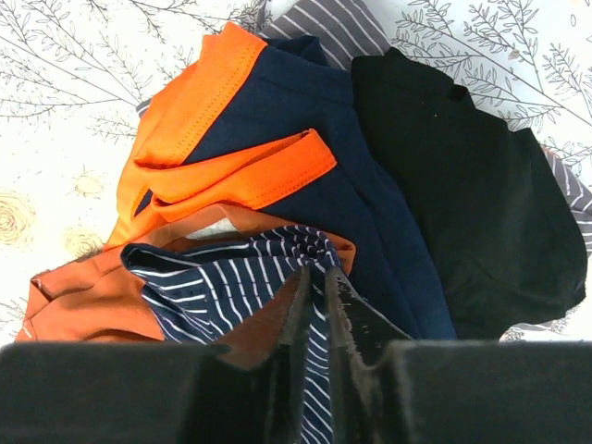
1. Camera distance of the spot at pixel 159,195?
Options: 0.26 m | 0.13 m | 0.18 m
0.18 m
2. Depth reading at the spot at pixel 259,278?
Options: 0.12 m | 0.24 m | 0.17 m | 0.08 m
0.17 m
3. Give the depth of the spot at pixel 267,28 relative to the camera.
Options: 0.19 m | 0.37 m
0.19 m
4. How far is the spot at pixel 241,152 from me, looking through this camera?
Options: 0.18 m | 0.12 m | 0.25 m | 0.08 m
0.18 m
